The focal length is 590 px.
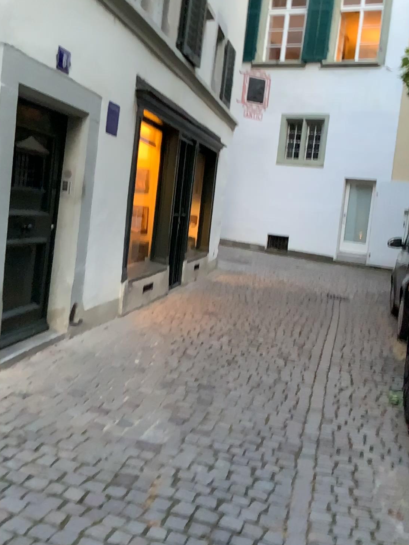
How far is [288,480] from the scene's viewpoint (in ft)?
9.70

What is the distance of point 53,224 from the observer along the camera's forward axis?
4866mm

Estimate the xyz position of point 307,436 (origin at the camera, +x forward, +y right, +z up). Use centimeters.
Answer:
(357, 61, -97)

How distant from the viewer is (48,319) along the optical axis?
198 inches

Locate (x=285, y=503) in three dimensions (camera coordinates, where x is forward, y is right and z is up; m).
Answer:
(2.74, 0.37, -1.04)

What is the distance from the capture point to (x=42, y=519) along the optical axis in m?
2.34

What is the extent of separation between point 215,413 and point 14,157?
7.32 ft

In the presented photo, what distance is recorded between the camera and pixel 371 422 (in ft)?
12.7

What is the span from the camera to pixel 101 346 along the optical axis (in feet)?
16.1

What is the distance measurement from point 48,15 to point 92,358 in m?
2.50

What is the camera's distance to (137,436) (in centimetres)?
325

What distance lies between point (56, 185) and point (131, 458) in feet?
8.43

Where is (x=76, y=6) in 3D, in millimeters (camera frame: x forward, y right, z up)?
(4387, -969, 2004)

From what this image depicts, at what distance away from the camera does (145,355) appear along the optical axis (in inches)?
191

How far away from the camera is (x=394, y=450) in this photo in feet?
11.3
